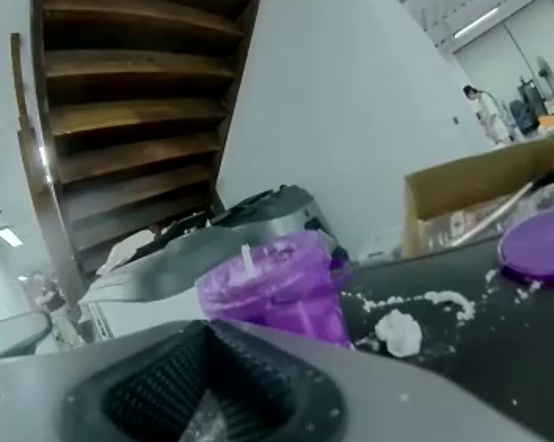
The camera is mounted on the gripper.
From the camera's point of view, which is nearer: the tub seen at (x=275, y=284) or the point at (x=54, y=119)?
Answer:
The tub seen at (x=275, y=284)
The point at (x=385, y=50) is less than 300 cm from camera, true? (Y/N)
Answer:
Y
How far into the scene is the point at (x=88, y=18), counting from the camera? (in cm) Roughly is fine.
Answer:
56 cm
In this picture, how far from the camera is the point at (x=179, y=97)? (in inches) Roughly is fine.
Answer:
51 in
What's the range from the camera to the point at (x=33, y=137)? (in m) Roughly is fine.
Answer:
0.88 m
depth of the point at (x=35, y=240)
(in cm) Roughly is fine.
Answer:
284 cm
